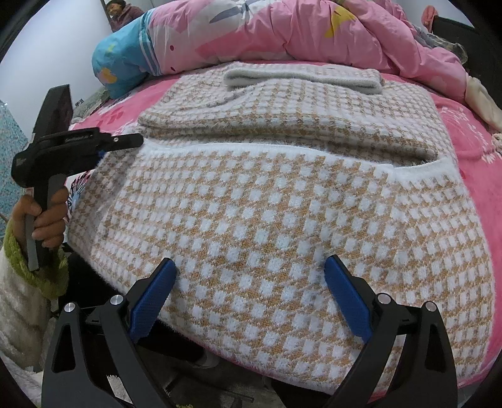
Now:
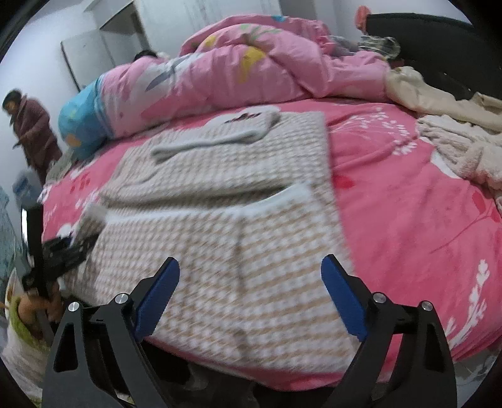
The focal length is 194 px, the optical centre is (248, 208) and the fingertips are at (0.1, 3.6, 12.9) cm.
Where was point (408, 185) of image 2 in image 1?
[498, 195]
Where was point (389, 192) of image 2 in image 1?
[489, 196]
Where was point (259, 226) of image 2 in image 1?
[416, 198]
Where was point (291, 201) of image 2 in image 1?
[445, 177]
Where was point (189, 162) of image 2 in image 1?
[298, 90]
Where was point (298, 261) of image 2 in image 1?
[461, 253]
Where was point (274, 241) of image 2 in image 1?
[435, 222]
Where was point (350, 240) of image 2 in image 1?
[485, 237]
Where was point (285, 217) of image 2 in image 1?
[440, 194]
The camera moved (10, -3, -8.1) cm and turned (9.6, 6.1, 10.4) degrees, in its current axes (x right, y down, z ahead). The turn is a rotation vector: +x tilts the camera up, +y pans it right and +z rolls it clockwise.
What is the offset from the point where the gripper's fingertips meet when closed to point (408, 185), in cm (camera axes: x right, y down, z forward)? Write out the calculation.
In image 1: (498, 195)
Lens distortion: too large to triangulate
Depth: about 20.2 cm
Right of the camera: about 22.6 cm
Down from the camera: about -3.2 cm
From the fingertips = (right, down, depth) - fingertips = (22.6, -3.2, 20.2) - (0.1, 3.6, 12.9) = (22.5, -6.8, 7.3) cm
Between the fingers? no
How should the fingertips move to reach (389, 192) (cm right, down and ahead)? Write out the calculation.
In image 1: (489, 196)
Lens distortion: too large to triangulate
Depth: about 20.5 cm
Right of the camera: about 18.6 cm
Down from the camera: about -2.1 cm
From the fingertips = (right, down, depth) - fingertips = (18.6, -2.1, 20.5) - (0.1, 3.6, 12.9) = (18.5, -5.7, 7.6) cm
Between the fingers? no
